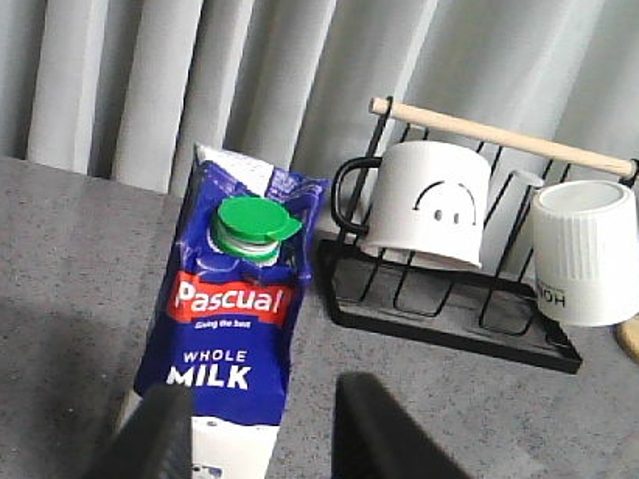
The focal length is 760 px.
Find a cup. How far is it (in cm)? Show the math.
Location: (586, 260)
Endpoints: (581, 180), (591, 325)
Size in pixels = sqrt((591 - 581)^2 + (325 - 180)^2) = 145 px
True size ≈ 11.8 cm
Distance from the camera = focal length * true size / size in pixels = 760 * 11.8 / 145 = 61.8 cm
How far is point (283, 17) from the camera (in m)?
0.718
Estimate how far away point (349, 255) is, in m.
0.745
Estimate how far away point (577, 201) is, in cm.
61.1
